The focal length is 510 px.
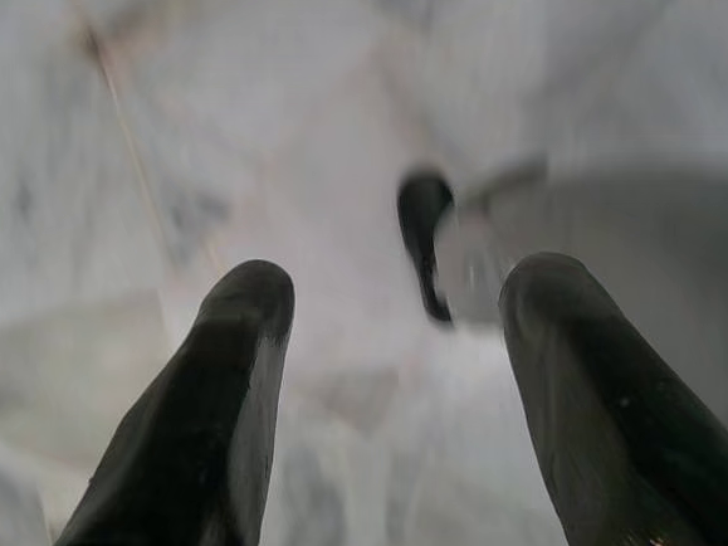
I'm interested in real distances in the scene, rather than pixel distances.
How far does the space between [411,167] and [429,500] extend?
17.72 inches

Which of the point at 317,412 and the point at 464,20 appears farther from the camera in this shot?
the point at 317,412

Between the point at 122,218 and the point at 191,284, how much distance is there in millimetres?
122

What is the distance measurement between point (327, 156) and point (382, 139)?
0.231 feet

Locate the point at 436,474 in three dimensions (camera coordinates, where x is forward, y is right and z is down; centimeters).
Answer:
(69.8, 10.0, 27.5)

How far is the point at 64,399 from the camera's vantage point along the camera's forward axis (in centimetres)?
71.0

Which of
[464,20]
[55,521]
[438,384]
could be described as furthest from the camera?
[55,521]

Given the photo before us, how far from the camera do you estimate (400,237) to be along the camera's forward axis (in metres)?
0.63

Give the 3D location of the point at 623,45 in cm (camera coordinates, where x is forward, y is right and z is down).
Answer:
(58.5, 30.0, -26.3)

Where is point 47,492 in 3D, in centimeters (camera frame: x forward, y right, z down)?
(74.3, -46.7, 32.3)

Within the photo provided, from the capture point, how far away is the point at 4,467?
0.73 metres

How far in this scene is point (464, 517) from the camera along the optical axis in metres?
0.71

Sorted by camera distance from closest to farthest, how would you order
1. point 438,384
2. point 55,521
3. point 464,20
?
point 464,20
point 438,384
point 55,521

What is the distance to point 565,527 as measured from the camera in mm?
77

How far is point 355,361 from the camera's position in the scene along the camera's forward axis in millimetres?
663

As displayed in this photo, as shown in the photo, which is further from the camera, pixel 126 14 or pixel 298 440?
pixel 298 440

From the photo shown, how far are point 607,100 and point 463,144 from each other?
0.576ft

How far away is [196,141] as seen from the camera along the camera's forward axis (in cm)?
62.5

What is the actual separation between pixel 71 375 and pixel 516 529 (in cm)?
65.5

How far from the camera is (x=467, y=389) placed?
26.17 inches

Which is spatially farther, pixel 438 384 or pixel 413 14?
pixel 438 384

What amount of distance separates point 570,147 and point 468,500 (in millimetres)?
482

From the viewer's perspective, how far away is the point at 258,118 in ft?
2.02
